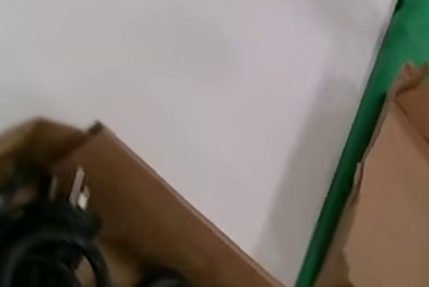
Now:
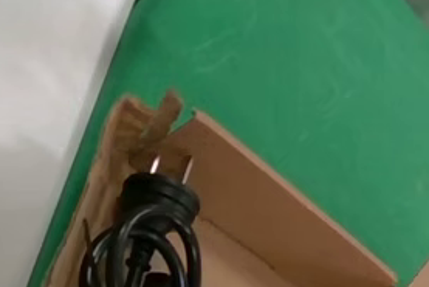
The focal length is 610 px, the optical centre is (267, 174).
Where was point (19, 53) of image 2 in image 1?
[344, 33]
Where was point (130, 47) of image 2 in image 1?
[393, 38]
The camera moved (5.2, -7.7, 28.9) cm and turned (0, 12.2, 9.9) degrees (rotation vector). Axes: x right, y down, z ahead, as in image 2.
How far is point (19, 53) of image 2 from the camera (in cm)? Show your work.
Same point in image 1: (344, 33)
Lens distortion: small
Without the rotation = (344, 33) rotated by (0, -12.2, -9.9) degrees = (189, 33)
Disparity in x = 189 - 19 = 170 px
Pixels from centre = 189 - 267 = -78 px
Depth = (focal length * move right - pixels from centre * move ahead) / disparity = (610 * 5.2 - (-78) * 28.9) / 170 = (3172 - (-2254.2)) / 170 = 5426.2 / 170 = 31.9 cm
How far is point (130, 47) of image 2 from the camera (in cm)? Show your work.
Same point in image 1: (393, 38)
Lens distortion: small
Without the rotation = (393, 38) rotated by (0, -12.2, -9.9) degrees = (237, 32)
Disparity in x = 237 - 130 = 107 px
Pixels from centre = 237 - 267 = -30 px
Depth = (focal length * move right - pixels from centre * move ahead) / disparity = (610 * 5.2 - (-30) * 28.9) / 107 = (3172 - (-867)) / 107 = 4039 / 107 = 37.7 cm
